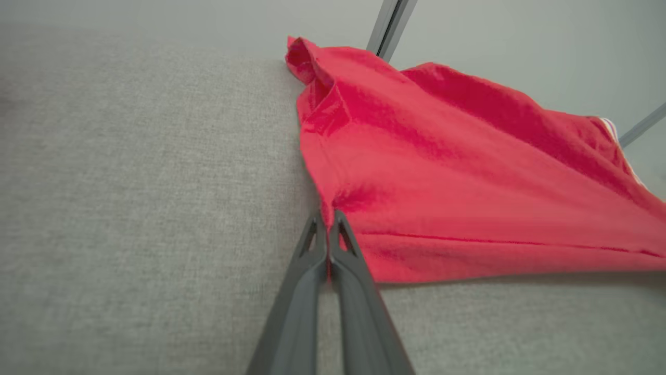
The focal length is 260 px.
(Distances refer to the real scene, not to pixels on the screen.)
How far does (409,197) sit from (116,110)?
0.190 metres

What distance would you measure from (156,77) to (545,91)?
94.2 cm

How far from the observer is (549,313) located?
0.468 ft

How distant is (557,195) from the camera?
0.209 m

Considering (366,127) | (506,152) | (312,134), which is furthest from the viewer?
(506,152)

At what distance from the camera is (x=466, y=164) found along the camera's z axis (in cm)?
20.4

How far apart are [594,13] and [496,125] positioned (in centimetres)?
64.4

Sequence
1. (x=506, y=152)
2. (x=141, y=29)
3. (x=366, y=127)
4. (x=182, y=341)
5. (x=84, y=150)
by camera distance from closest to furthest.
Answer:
(x=182, y=341) → (x=84, y=150) → (x=366, y=127) → (x=506, y=152) → (x=141, y=29)

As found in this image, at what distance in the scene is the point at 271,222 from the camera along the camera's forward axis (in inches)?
5.10

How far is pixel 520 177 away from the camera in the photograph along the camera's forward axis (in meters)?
0.211

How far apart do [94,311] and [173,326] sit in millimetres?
28

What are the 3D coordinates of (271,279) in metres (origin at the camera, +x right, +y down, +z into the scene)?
(-0.028, 0.036, 0.112)

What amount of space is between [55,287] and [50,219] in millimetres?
33

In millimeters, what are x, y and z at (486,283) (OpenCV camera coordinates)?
(87, 48, 143)

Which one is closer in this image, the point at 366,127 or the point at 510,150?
the point at 366,127

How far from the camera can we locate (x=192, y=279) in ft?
0.338

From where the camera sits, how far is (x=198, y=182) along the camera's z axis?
0.133 m

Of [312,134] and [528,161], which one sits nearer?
[312,134]

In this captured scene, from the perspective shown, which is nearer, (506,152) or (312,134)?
(312,134)

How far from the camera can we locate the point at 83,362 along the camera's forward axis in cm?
7.8

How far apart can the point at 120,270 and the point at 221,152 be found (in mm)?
79

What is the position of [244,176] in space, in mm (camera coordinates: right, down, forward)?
(-51, -12, 143)

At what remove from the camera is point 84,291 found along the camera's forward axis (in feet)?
0.295
